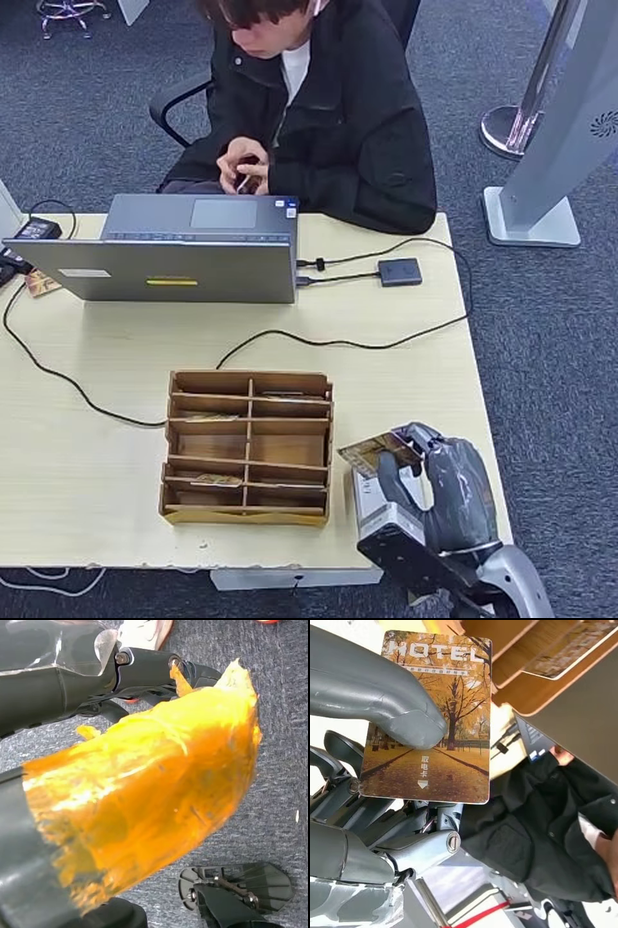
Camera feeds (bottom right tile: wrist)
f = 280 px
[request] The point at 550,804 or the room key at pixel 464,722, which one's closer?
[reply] the room key at pixel 464,722
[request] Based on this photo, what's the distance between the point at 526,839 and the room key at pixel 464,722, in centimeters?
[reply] 51.4 centimeters
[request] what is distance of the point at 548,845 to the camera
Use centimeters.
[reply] 59.4 centimeters
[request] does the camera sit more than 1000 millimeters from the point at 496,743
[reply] no
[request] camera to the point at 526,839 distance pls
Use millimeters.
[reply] 597 millimeters
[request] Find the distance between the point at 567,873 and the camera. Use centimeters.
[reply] 57.5 centimeters
